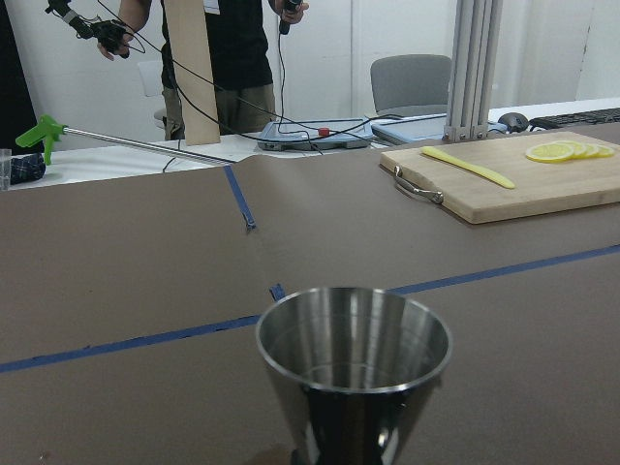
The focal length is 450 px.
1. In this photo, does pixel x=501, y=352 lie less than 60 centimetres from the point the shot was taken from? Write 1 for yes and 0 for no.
1
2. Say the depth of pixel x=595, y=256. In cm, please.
The camera is 38.8 centimetres from pixel x=595, y=256.
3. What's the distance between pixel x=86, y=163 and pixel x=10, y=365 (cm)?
Close to 93.7 centimetres.
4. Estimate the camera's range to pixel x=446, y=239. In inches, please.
It's about 16.8 inches away.
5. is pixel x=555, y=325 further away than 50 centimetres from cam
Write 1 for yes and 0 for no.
0
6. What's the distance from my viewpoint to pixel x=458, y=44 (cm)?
I'd estimate 67.7 centimetres.
